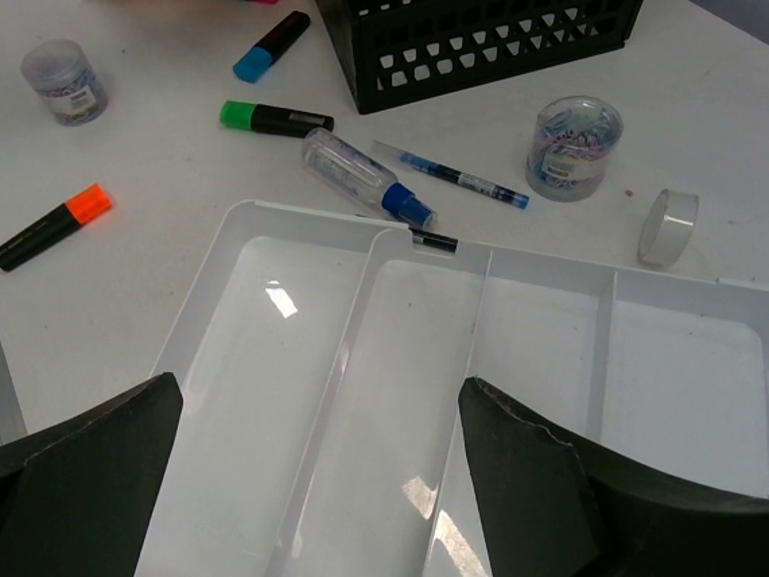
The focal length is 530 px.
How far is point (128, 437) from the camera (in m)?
0.116
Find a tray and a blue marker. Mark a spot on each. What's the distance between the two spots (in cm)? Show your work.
Tray: at (315, 525), depth ≈ 31.9 cm
Blue marker: at (423, 165), depth ≈ 43.9 cm
Difference in the image plane ≈ 26.9 cm
Depth difference = 43.9 - 31.9 = 12.0 cm
Distance = √(difference in the image plane² + depth difference²) = √(26.9² + 12.0²) = 29.5 cm
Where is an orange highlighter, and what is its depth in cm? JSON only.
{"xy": [90, 202], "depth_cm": 45.3}
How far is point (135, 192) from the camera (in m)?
0.471
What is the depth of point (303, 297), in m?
0.396
